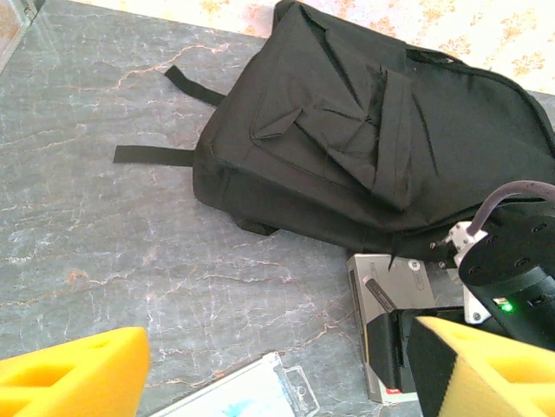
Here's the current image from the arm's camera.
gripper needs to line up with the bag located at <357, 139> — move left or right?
Right.

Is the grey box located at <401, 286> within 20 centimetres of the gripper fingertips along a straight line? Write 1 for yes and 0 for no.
0

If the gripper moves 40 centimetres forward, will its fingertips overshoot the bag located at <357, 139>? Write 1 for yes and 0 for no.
1

